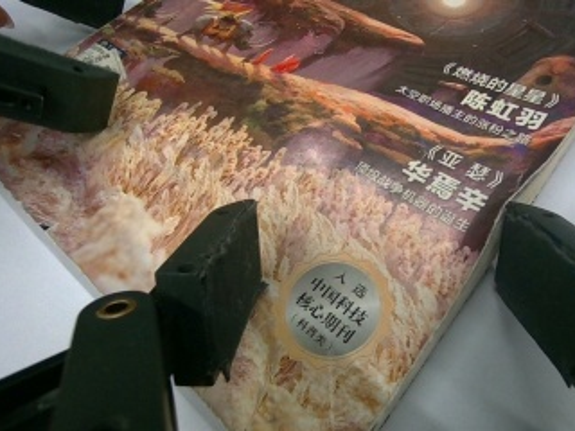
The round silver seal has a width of 0.025 metres.
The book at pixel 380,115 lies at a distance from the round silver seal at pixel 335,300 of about 0.061 metres.
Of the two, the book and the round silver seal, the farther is the book.
